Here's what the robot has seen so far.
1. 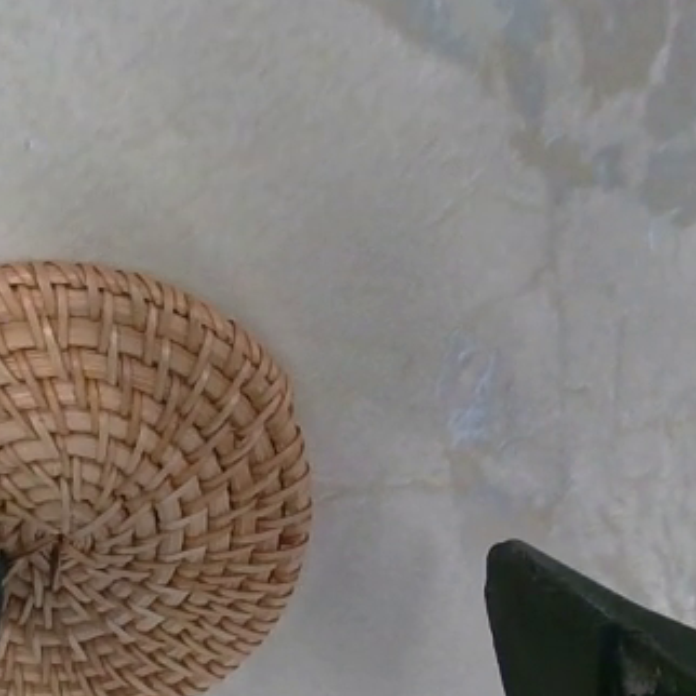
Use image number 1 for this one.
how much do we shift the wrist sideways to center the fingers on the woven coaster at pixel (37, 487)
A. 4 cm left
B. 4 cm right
A
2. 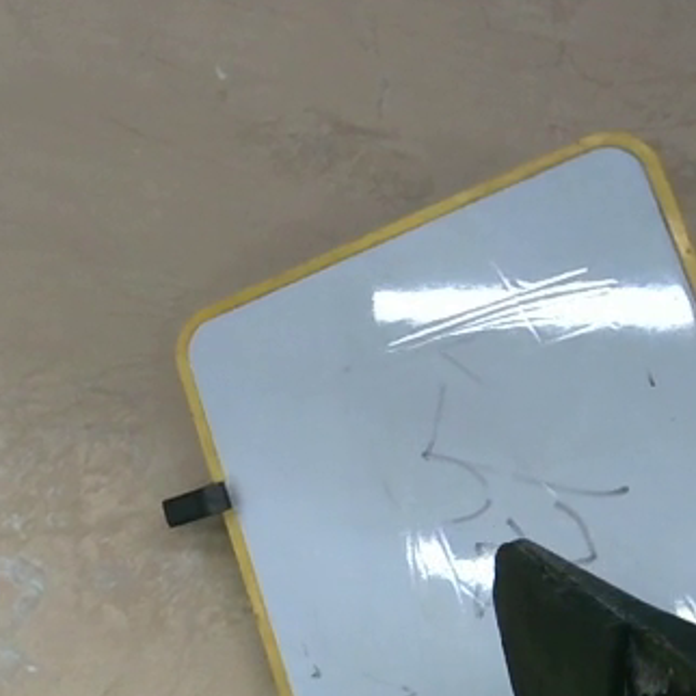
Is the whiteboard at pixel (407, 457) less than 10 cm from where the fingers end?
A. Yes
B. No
B
